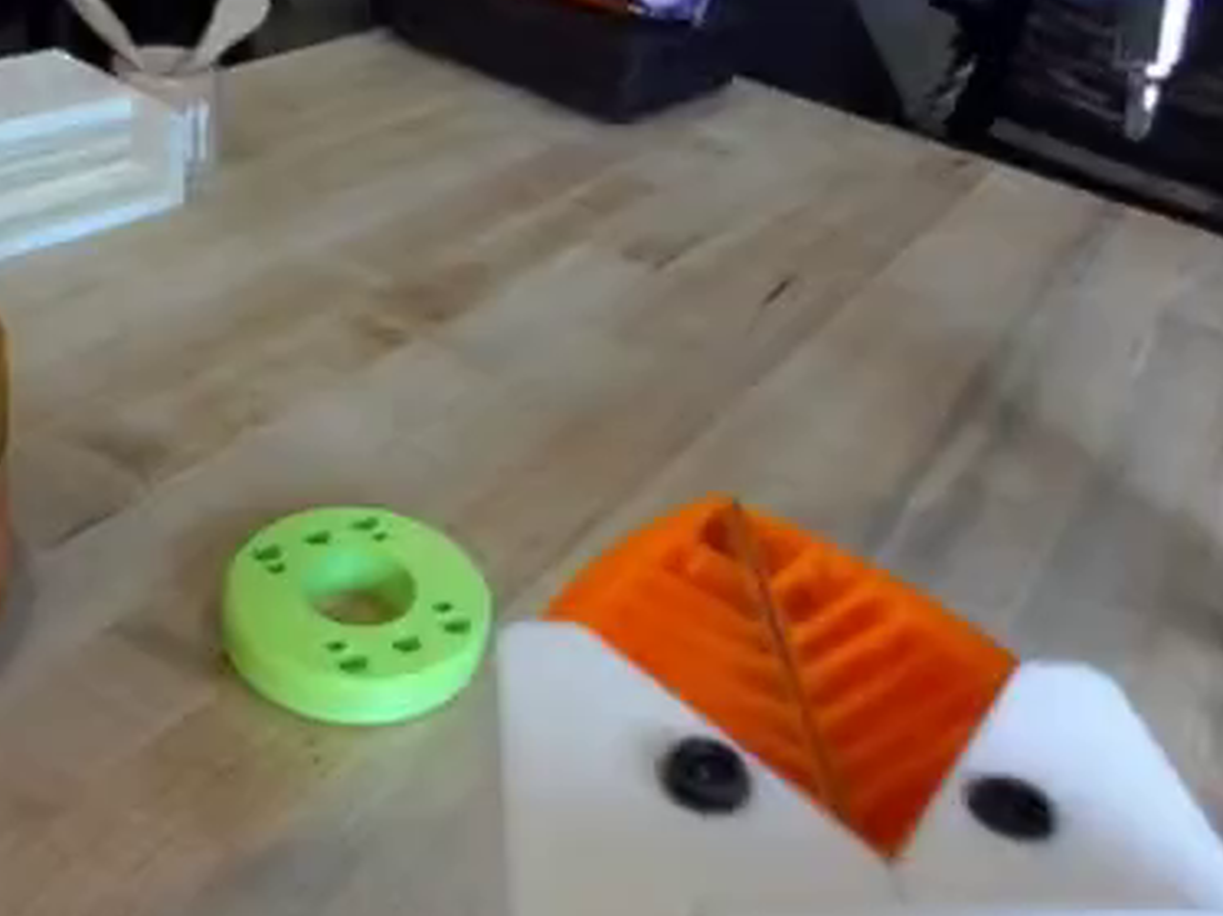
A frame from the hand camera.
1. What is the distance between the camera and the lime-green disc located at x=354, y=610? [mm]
405 mm.
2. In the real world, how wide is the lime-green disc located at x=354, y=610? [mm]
85 mm.
